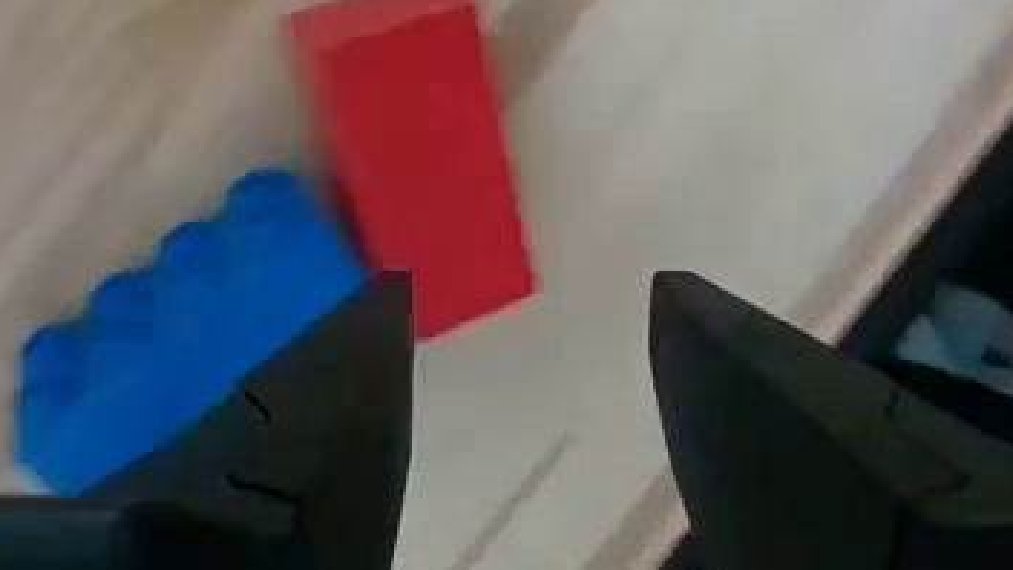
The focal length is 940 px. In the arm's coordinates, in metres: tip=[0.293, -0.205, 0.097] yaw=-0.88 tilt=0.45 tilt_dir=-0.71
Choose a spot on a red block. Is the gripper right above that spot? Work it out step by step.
Red block: at (415, 148)
Where the gripper would land: (348, 178)
Gap right in the image ~ 0.012 m
Gap up in the image ~ 0.004 m
Image right, in the arm's axes = (cos(yaw), sin(yaw)) = (cos(-0.88), sin(-0.88)) = (0.637, -0.771)
Image up, in the arm's axes = (-sin(yaw), cos(yaw)) = (0.771, 0.637)
Move = gap right * image right + gap up * image up = 0.012 * (0.637, -0.771) + 0.004 * (0.771, 0.637) = (0.011, -0.007) m
New position = tip + move = (0.293, -0.205) + (0.011, -0.007) = (0.304, -0.212) m
Length of the move = sqrt(0.011**2 + (-0.007)**2) = 0.013 m
Lined up (within 0.02 m)? 0.013 < 0.02, so yes
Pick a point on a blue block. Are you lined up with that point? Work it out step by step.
Blue block: at (179, 329)
Where the gripper would land: (348, 178)
Gap right in the image ~ -0.030 m
Gap up in the image ~ -0.023 m
Image right, in the arm's axes = (cos(yaw), sin(yaw)) = (cos(-0.88), sin(-0.88)) = (0.637, -0.771)
Image up, in the arm's axes = (-sin(yaw), cos(yaw)) = (0.771, 0.637)
Move = gap right * image right + gap up * image up = -0.030 * (0.637, -0.771) + (-0.023) * (0.771, 0.637) = (-0.037, 0.008) m
New position = tip + move = (0.293, -0.205) + (-0.037, 0.008) = (0.256, -0.197) m
Length of the move = sqrt((-0.037)**2 + 0.008**2) = 0.038 m
Lined up (within 0.02 m)? 0.038 >= 0.02, so no
